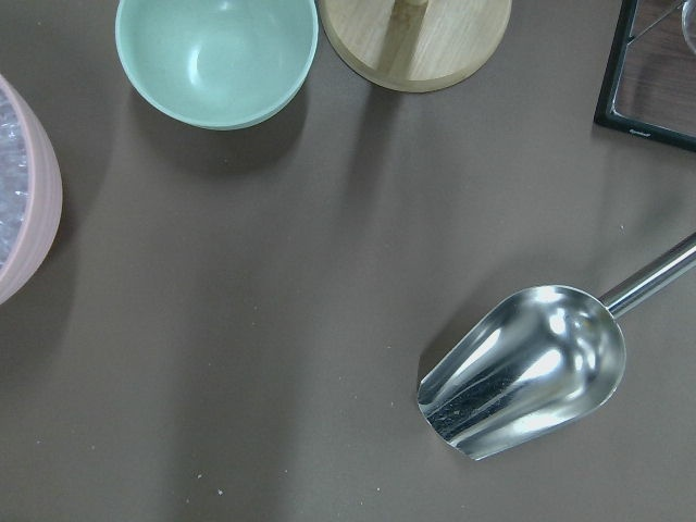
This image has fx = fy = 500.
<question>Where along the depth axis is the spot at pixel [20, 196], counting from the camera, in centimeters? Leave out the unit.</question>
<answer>31.0</answer>
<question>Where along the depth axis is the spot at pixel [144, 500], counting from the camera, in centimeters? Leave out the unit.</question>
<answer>37.3</answer>
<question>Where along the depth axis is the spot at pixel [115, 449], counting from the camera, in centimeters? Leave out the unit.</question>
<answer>37.5</answer>
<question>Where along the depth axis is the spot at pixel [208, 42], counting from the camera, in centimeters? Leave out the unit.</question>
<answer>38.2</answer>
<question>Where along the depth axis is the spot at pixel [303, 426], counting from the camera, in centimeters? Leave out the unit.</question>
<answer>37.8</answer>
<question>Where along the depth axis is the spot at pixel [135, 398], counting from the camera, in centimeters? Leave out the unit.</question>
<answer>37.7</answer>
